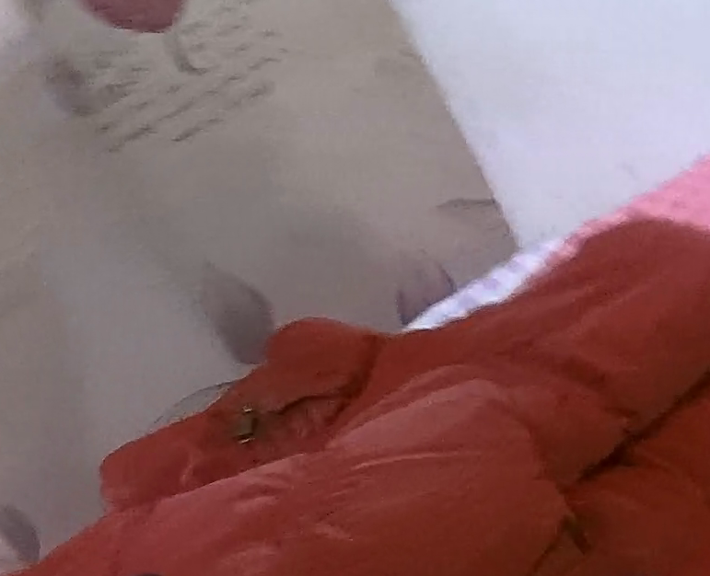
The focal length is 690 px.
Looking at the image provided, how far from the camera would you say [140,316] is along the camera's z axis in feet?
1.637

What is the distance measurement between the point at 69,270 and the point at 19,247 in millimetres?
42

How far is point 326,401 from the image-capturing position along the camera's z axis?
0.422 meters

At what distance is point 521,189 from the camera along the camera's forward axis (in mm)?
596

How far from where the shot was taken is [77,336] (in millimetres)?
481

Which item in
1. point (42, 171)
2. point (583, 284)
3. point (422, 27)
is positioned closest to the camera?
point (583, 284)

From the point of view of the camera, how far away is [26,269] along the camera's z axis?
1.467 feet

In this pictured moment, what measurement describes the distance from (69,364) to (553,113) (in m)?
0.462

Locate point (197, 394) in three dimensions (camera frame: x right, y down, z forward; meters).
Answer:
(-0.126, 0.082, 0.531)

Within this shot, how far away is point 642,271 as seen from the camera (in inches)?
12.76

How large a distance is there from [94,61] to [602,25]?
1.478 feet

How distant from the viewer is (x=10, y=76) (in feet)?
1.408

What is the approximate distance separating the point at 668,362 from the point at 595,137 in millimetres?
403

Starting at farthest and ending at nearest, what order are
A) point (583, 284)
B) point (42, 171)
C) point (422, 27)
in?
1. point (422, 27)
2. point (42, 171)
3. point (583, 284)

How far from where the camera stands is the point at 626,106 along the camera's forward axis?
2.013 ft

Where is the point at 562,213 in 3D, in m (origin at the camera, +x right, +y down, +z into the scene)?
(0.189, -0.073, 0.611)

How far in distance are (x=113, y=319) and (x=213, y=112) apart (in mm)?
167

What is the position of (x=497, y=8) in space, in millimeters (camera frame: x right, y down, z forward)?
(121, -256, 571)

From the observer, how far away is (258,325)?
0.522 m

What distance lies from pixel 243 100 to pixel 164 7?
3.68 inches

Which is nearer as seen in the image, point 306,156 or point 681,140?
point 306,156

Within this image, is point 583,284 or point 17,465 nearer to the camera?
point 583,284

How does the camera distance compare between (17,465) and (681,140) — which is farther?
(681,140)
